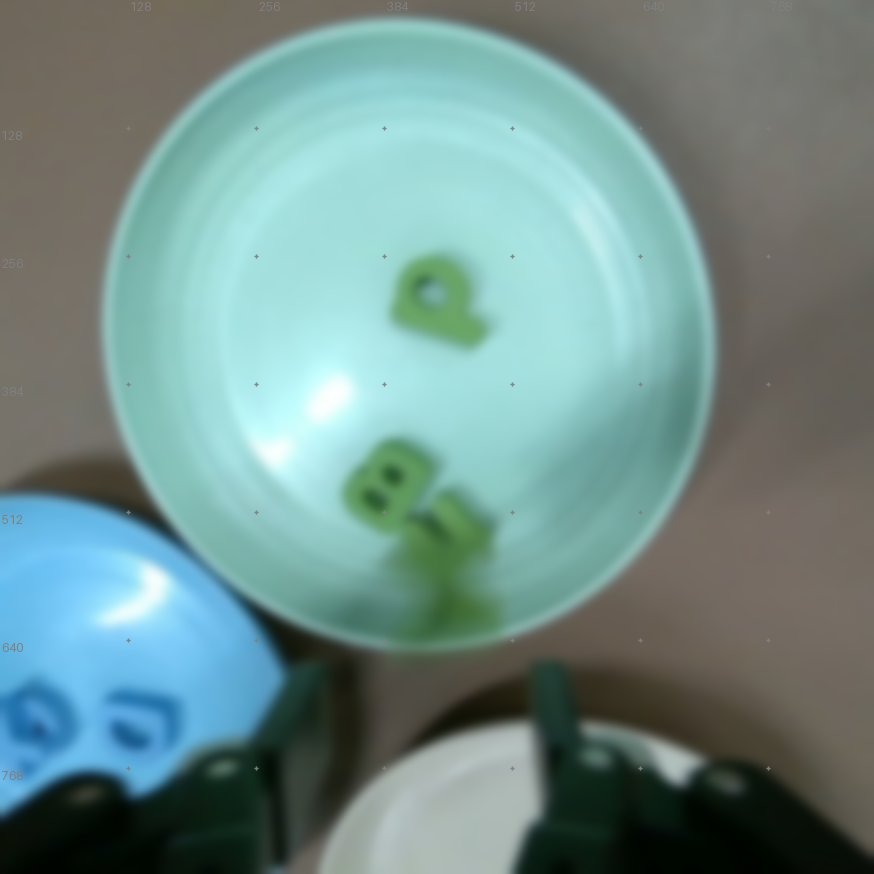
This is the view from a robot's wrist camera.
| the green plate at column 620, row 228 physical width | 8 inches. |
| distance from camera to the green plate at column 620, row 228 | 9 inches. |
